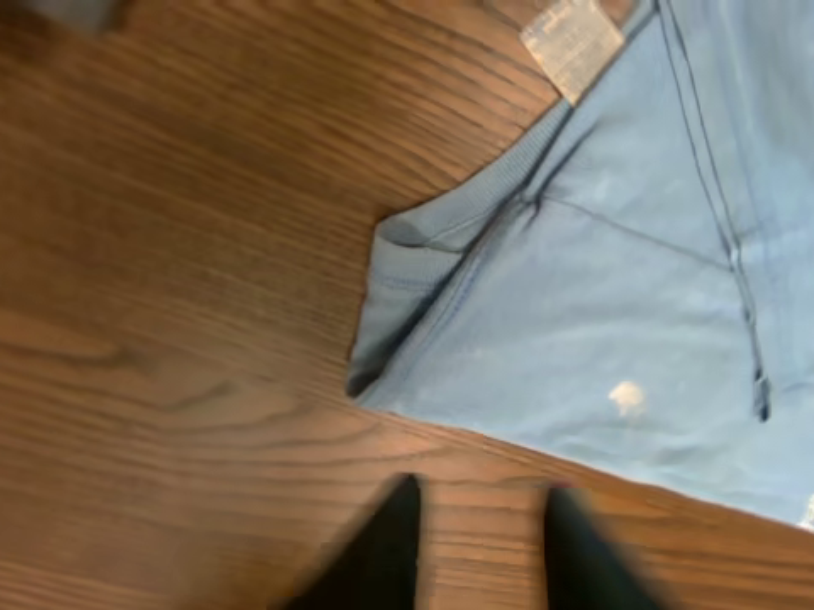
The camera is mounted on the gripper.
Need to know: does aligning with the cloth near (699, 302) require a leftward move of the jaws?
No
5.4 cm forward along the gripper axis — would that still leave it short of the cloth near (699, 302)?
Yes
